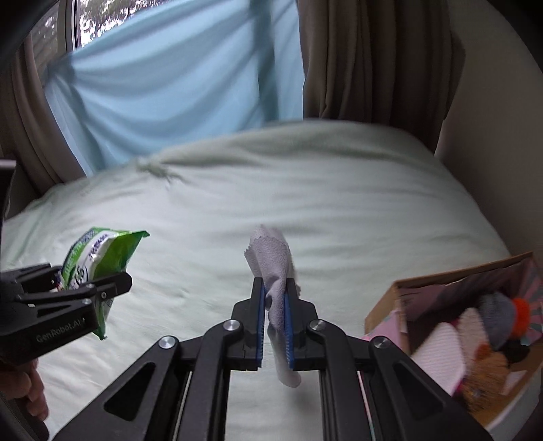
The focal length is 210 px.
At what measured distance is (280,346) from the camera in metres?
0.10

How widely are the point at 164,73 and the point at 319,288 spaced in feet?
2.92

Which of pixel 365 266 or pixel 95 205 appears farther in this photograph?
pixel 95 205

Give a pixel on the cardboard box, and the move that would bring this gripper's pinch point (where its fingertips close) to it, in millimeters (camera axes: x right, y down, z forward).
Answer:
(441, 282), offset (157, 11, 12)

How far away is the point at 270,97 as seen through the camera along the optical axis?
0.69 metres

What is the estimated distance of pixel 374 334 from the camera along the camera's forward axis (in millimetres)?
167

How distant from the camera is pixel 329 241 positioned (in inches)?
11.76

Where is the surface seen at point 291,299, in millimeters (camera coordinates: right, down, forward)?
(10, 34, 99)

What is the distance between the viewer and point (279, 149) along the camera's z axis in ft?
1.51

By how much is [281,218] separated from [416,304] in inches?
9.32

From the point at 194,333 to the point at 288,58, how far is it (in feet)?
2.74

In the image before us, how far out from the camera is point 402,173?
394 mm

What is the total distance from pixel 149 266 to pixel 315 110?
24.23 inches

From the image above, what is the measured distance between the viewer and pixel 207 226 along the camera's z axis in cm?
34.4

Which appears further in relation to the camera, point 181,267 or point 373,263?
point 181,267

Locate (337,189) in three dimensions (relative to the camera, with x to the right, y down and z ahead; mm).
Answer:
(123, -78, 373)

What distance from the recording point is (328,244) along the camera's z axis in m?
0.29

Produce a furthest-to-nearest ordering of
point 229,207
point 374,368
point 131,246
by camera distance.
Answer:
1. point 229,207
2. point 131,246
3. point 374,368

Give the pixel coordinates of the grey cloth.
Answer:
[273, 271]
